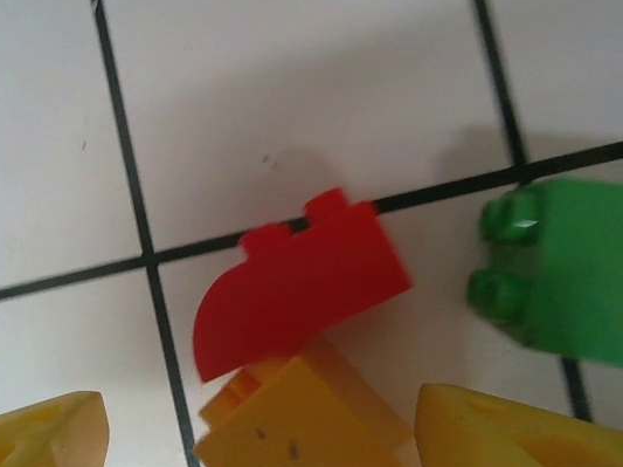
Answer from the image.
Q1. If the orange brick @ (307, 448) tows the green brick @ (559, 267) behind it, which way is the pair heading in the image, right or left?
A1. Left.

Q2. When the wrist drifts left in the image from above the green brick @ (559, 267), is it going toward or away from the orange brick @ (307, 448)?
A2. Toward.

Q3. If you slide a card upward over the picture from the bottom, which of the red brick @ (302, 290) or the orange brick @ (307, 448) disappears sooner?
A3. The orange brick.

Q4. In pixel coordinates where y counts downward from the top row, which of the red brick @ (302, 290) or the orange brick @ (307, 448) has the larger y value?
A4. The orange brick.

